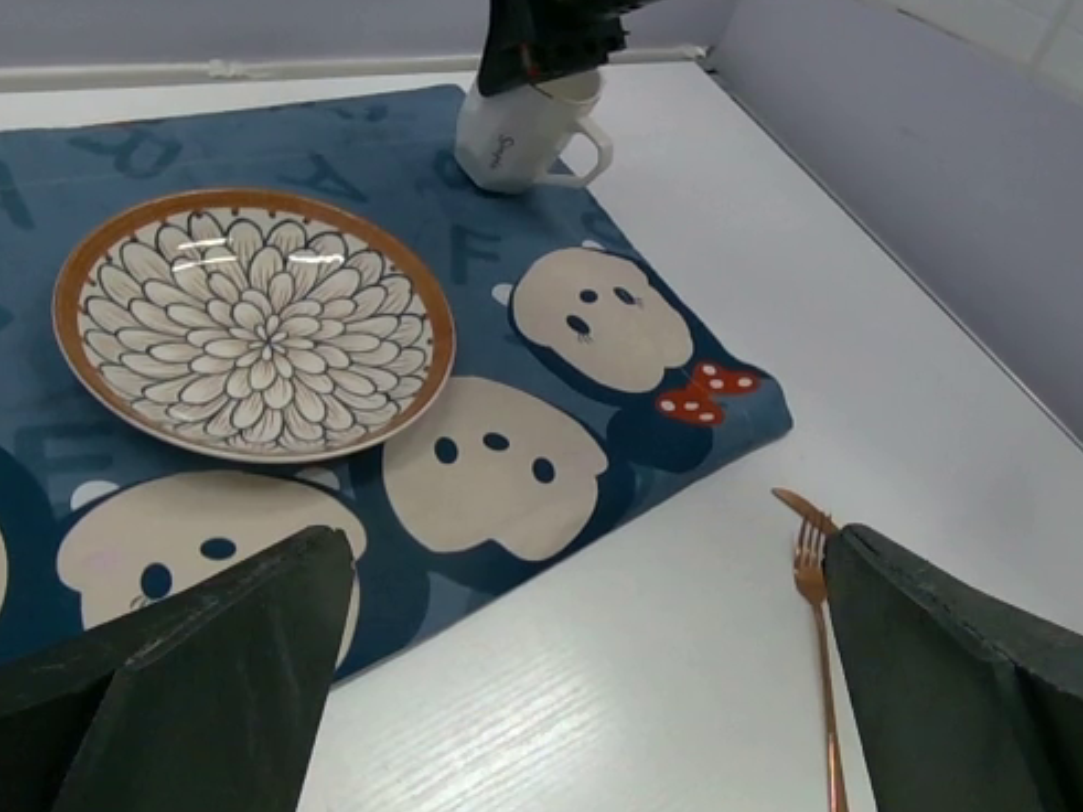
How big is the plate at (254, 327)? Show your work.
True span ≈ 20.3 cm
Opposite edges: (56, 326), (453, 326)
Apparent span = 453 - 56 = 397 px
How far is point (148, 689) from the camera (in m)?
0.087
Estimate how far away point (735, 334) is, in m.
0.666
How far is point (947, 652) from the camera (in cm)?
9.6
